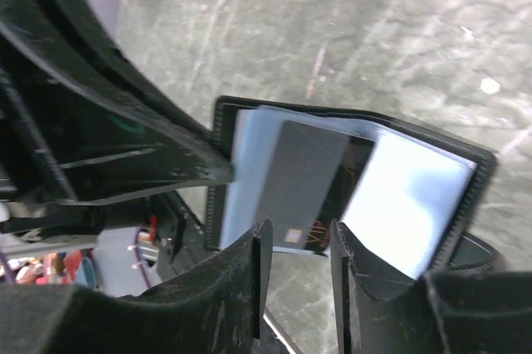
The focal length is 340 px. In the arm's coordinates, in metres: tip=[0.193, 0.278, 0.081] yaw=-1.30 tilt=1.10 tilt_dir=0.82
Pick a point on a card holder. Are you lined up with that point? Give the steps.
Card holder: at (230, 105)
Going straight down, the gripper lands at: (387, 217)
Gap right in the image ≈ -0.035 m
Gap up in the image ≈ 0.057 m
Image right, in the arm's axes = (cos(yaw), sin(yaw)) = (cos(-1.30), sin(-1.30)) = (0.267, -0.964)
Image up, in the arm's axes = (-sin(yaw), cos(yaw)) = (0.964, 0.267)
Move = gap right × image right + gap up × image up = -0.035 × (0.267, -0.964) + 0.057 × (0.964, 0.267) = (0.046, 0.049) m
New position = tip + move = (0.193, 0.278) + (0.046, 0.049) = (0.239, 0.327) m
Length of the move = √(0.046² + 0.049²) = 0.067 m
Lined up (within 0.02 m)? 0.067 ≥ 0.02, so no
